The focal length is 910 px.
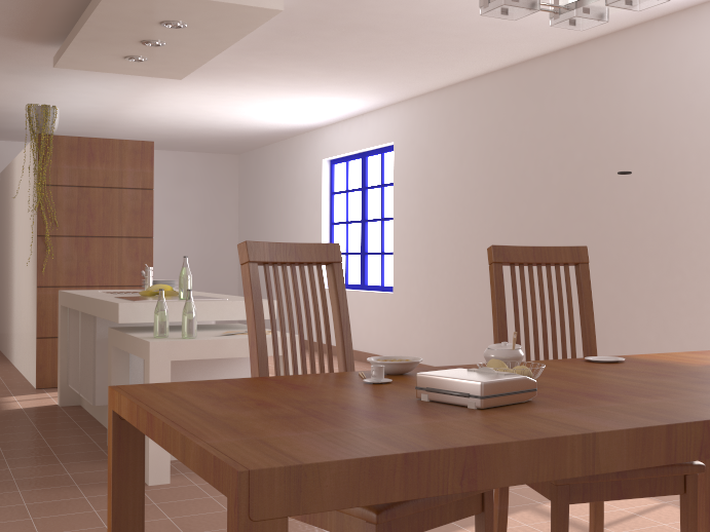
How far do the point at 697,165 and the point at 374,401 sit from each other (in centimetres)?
399

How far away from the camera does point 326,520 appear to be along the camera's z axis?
2.09 metres

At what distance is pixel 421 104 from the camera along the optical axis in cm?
811

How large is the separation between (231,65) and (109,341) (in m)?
2.77

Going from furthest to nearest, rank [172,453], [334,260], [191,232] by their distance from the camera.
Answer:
[191,232] > [334,260] > [172,453]

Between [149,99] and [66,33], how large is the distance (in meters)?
2.43

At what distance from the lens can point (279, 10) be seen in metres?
4.92

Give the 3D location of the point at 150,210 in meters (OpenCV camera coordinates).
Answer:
(-1.69, -0.47, 7.64)

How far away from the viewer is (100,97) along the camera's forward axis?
8.41m

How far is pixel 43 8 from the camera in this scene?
18.0 ft

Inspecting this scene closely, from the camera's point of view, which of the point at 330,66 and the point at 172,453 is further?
the point at 330,66

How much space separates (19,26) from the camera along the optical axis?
5892 mm

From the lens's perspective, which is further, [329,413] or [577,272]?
[577,272]

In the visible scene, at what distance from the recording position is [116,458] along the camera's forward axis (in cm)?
197

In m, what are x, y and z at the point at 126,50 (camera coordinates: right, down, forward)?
(-1.46, -1.39, 5.92)

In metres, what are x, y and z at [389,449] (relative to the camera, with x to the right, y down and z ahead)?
(0.05, 0.26, 1.32)

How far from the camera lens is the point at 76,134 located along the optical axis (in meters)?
10.9

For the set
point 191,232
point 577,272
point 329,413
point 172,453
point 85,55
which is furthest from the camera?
point 191,232

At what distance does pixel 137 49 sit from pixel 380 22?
62.1 inches

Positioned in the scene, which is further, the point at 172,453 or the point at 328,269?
the point at 328,269

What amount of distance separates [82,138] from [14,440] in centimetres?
297

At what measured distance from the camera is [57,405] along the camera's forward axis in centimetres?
648

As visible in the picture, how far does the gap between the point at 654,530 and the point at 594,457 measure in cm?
220
